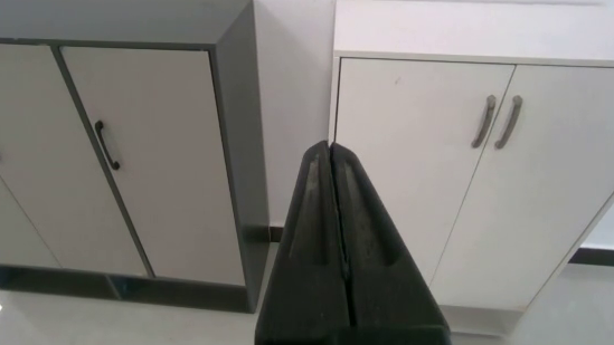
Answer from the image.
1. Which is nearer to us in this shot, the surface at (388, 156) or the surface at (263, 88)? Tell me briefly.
The surface at (388, 156), I think.
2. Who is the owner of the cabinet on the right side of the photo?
The photo does not show who owns that cabinet.
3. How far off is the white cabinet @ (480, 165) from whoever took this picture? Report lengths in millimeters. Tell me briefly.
Roughly 631 mm.
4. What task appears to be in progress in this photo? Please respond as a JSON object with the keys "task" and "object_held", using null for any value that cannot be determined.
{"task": null, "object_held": null}
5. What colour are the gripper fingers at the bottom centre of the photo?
The gripper fingers are black.
